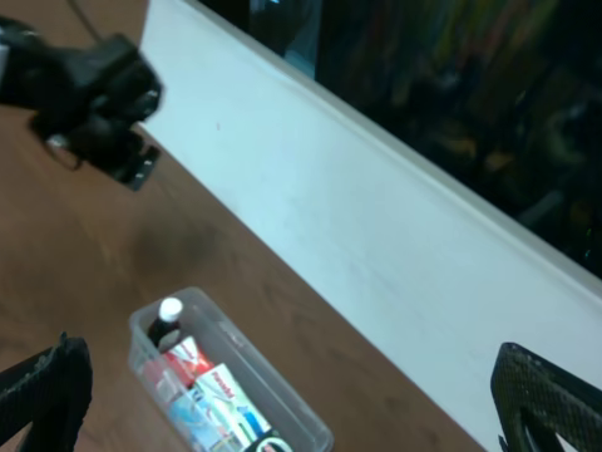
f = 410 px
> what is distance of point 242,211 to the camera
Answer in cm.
103
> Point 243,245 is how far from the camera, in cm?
99
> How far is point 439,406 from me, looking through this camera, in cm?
83
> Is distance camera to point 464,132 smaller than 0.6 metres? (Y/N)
N
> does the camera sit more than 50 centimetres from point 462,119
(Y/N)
Y
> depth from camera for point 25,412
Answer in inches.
3
